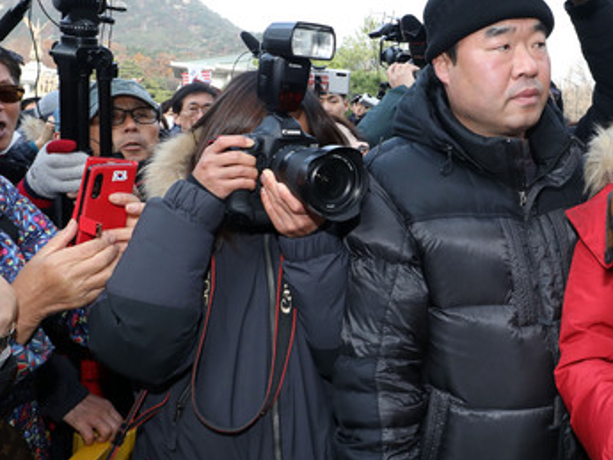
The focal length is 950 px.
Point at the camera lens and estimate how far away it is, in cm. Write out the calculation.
Pixel: (326, 180)
Edges: (281, 160), (363, 196)
Apparent size = √((363 - 281)² + (196 - 160)²) = 90 px
Actual size ≈ 11.5 cm
Distance from the camera = focal length × actual size / apparent size = 950 × 11.5 / 90 = 121.4 cm
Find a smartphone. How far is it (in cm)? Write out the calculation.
Pixel: (100, 196)
Edges: (82, 242), (118, 160)
Apparent size = √((118 - 82)² + (242 - 160)²) = 90 px
Actual size ≈ 12.7 cm
Distance from the camera = focal length × actual size / apparent size = 950 × 12.7 / 90 = 134.1 cm
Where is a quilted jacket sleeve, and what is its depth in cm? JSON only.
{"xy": [384, 398], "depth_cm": 130.4}
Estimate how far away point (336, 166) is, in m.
1.224
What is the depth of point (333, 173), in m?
1.230
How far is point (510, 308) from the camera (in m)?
1.318
